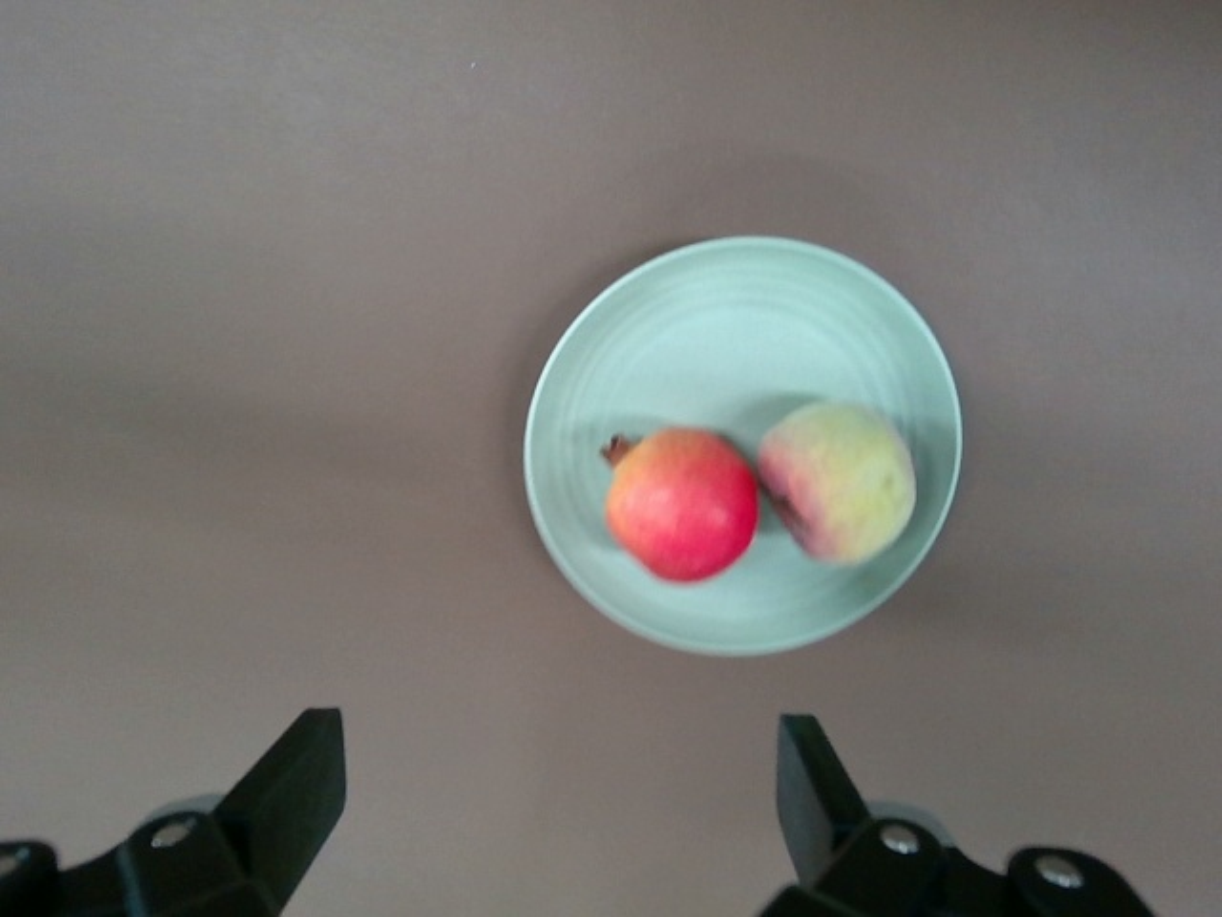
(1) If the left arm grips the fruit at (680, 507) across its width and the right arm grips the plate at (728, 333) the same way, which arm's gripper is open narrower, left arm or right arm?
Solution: Left arm
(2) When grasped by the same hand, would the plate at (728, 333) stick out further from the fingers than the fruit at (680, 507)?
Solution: Yes
